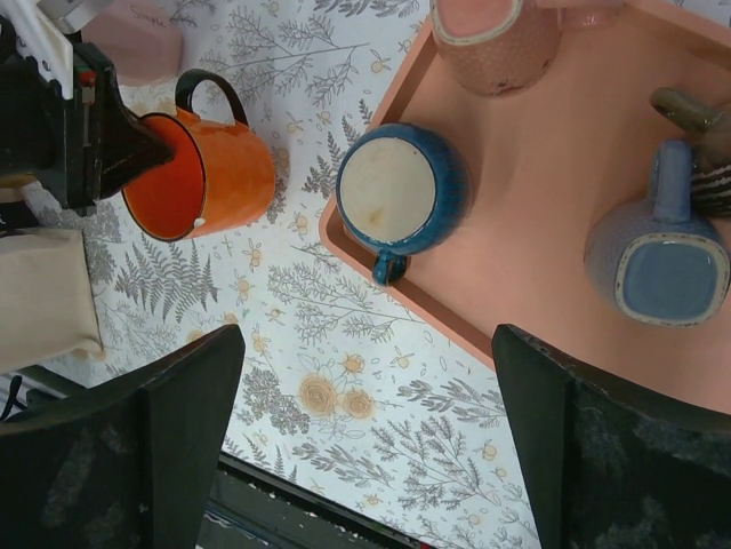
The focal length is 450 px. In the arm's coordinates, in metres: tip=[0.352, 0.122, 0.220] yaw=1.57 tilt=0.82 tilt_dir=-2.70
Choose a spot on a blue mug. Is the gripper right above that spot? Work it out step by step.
Blue mug: at (402, 188)
Where the gripper would land: (480, 269)
Offset right in the image ≈ -0.033 m
Offset up in the image ≈ 0.055 m
Image right, in the arm's axes = (cos(yaw), sin(yaw)) = (cos(1.57), sin(1.57)) = (0.001, 1.000)
Image up, in the arm's axes = (-sin(yaw), cos(yaw)) = (-1.000, 0.001)
Move = offset right × image right + offset up × image up = -0.033 × (0.001, 1.000) + 0.055 × (-1.000, 0.001) = (-0.055, -0.033) m
New position = tip + move = (0.352, 0.122) + (-0.055, -0.033) = (0.297, 0.089) m
Distance to move = √((-0.055)² + (-0.033)²) = 0.064 m
Lined up (within 0.02 m)? 0.064 ≥ 0.02, so no
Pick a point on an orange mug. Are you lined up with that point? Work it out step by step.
Orange mug: at (217, 183)
Where the gripper would land: (480, 269)
Offset right in the image ≈ -0.167 m
Offset up in the image ≈ 0.063 m
Image right, in the arm's axes = (cos(yaw), sin(yaw)) = (cos(1.57), sin(1.57)) = (0.001, 1.000)
Image up, in the arm's axes = (-sin(yaw), cos(yaw)) = (-1.000, 0.001)
Move = offset right × image right + offset up × image up = -0.167 × (0.001, 1.000) + 0.063 × (-1.000, 0.001) = (-0.063, -0.167) m
New position = tip + move = (0.352, 0.122) + (-0.063, -0.167) = (0.289, -0.045) m
Distance to move = √((-0.063)² + (-0.167)²) = 0.178 m
Lined up (within 0.02 m)? 0.178 ≥ 0.02, so no
